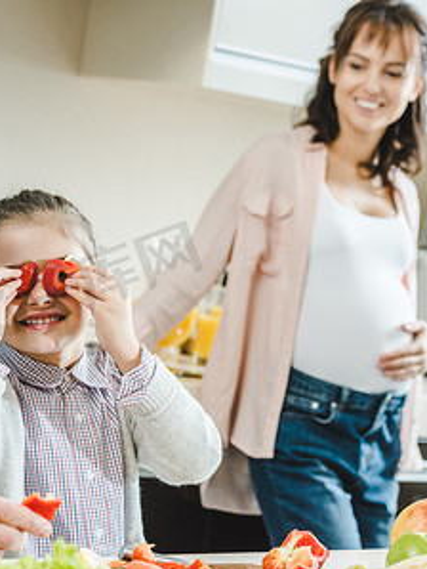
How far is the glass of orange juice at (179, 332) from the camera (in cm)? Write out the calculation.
Edges: (197, 311), (159, 349)
True size ≈ 14.0 cm
Size in pixels = √((197 − 159)² + (349 − 311)²) = 54 px
Focal length ≈ 950 px
Depth = focal length × true size ÷ size in pixels = 950 × 14.0 ÷ 54 = 246.3 cm
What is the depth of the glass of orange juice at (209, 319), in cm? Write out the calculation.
Edges: (217, 285), (198, 361)
True size ≈ 20.8 cm
Size in pixels = √((217 − 198)² + (361 − 285)²) = 78 px
Depth = focal length × true size ÷ size in pixels = 950 × 20.8 ÷ 78 = 253.3 cm
